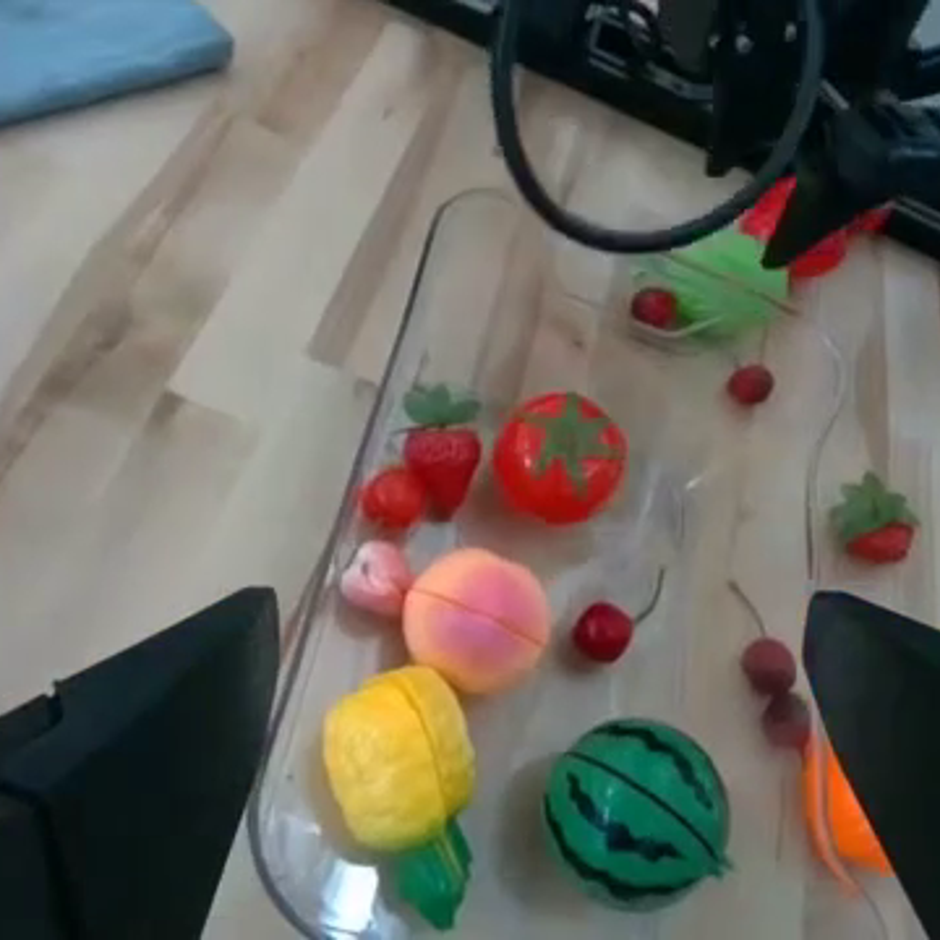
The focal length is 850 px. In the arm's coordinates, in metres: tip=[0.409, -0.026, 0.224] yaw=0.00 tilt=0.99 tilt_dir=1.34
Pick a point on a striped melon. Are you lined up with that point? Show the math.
Striped melon: pixel (633, 810)
Spot straight below the gripper: (291, 889)
Gap right in the image ≈ 0.096 m
Gap up in the image ≈ 0.019 m
Image right, in the arm's axes = (cos(yaw), sin(yaw)) = (cos(0.00), sin(0.00)) = (1.000, 0.000)
Image up, in the arm's axes = (-sin(yaw), cos(yaw)) = (0.000, 1.000)
Move = gap right * image right + gap up * image up = 0.096 * (1.000, 0.000) + 0.019 * (0.000, 1.000) = (0.096, 0.019) m
New position = tip + move = (0.409, -0.026) + (0.096, 0.019) = (0.505, -0.007) m
Distance to move = sqrt(0.096^2 + 0.019^2) = 0.098 m
Lined up (within 0.02 m)? 0.098 >= 0.02, so no
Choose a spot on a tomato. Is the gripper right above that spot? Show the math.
Tomato: pixel (560, 458)
Spot straight below the gripper: (291, 889)
Gap right in the image ≈ 0.079 m
Gap up in the image ≈ 0.152 m
Image right, in the arm's axes = (cos(yaw), sin(yaw)) = (cos(0.00), sin(0.00)) = (1.000, 0.000)
Image up, in the arm's axes = (-sin(yaw), cos(yaw)) = (0.000, 1.000)
Move = gap right * image right + gap up * image up = 0.079 * (1.000, 0.000) + 0.152 * (0.000, 1.000) = (0.079, 0.152) m
New position = tip + move = (0.409, -0.026) + (0.079, 0.152) = (0.488, 0.126) m
Distance to move = sqrt(0.079^2 + 0.152^2) = 0.171 m
Lined up (within 0.02 m)? 0.171 >= 0.02, so no
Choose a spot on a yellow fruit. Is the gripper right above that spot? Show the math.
Yellow fruit: pixel (400, 750)
Spot straight below the gripper: (291, 889)
Gap right in the image ≈ 0.022 m
Gap up in the image ≈ 0.034 m
Image right, in the arm's axes = (cos(yaw), sin(yaw)) = (cos(0.00), sin(0.00)) = (1.000, 0.000)
Image up, in the arm's axes = (-sin(yaw), cos(yaw)) = (0.000, 1.000)
Move = gap right * image right + gap up * image up = 0.022 * (1.000, 0.000) + 0.034 * (0.000, 1.000) = (0.022, 0.034) m
New position = tip + move = (0.409, -0.026) + (0.022, 0.034) = (0.431, 0.008) m
Distance to move = sqrt(0.022^2 + 0.034^2) = 0.040 m
Lined up (within 0.02 m)? 0.040 >= 0.02, so no
